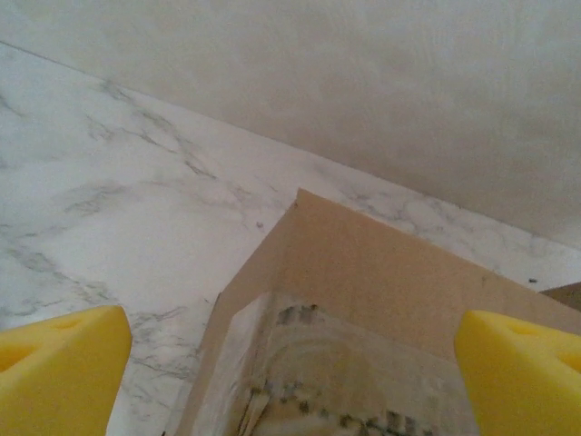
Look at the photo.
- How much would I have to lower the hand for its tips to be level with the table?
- The drop is 17.4 cm.
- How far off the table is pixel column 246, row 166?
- Its height is 0.0 cm.
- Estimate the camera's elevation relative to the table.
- It's 26.7 cm up.
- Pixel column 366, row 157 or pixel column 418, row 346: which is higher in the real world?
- Pixel column 418, row 346 is higher.
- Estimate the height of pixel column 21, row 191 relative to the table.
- Its height is 0.0 cm.
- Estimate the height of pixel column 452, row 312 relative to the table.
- It's 16.6 cm up.
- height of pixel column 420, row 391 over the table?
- Its height is 16.7 cm.
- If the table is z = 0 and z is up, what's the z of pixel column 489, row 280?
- Its height is 16.6 cm.
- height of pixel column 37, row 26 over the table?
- Its height is 3.1 cm.
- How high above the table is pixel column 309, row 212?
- Its height is 16.5 cm.
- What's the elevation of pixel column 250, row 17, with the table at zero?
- Its height is 11.1 cm.
